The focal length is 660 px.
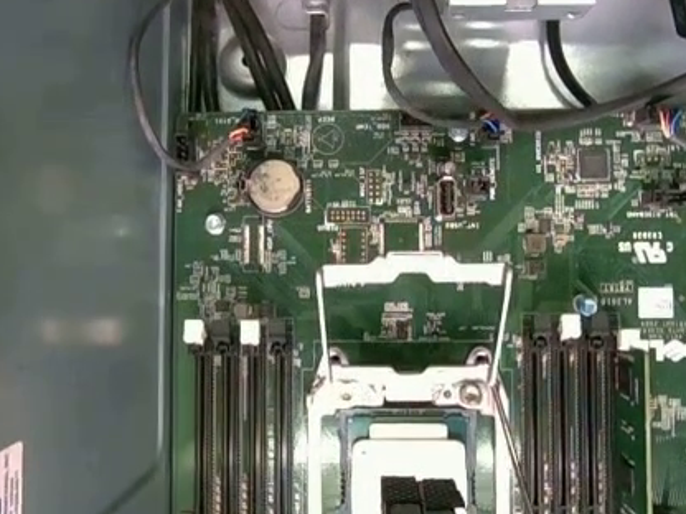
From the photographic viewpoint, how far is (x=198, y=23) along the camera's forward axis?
0.269 meters

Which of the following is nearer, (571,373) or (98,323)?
(98,323)

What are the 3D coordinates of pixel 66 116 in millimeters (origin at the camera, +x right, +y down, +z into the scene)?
(-74, -38, 173)

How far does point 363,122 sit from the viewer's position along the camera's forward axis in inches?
9.91

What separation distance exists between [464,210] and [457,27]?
7.8cm

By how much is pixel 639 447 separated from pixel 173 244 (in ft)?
0.599

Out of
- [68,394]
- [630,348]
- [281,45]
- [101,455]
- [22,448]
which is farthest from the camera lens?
[281,45]

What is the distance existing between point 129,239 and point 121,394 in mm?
50

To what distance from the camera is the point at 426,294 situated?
250mm

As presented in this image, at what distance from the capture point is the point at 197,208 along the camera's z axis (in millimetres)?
255

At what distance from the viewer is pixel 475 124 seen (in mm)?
243

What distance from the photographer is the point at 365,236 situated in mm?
252

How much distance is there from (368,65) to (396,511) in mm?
186

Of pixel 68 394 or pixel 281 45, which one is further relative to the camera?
pixel 281 45

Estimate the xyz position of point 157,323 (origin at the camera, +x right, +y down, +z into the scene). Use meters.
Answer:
(-0.069, 0.025, 0.247)

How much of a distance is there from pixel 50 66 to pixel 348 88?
0.130 m

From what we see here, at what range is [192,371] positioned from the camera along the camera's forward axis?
0.255 meters

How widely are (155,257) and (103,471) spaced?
78mm

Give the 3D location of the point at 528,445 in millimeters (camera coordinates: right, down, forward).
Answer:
(69, 70, 246)

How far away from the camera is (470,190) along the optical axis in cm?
24.8

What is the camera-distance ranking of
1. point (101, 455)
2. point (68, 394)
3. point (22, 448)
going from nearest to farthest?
point (22, 448)
point (68, 394)
point (101, 455)

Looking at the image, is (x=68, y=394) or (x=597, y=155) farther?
(x=597, y=155)

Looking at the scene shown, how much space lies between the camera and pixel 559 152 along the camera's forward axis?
0.812 feet
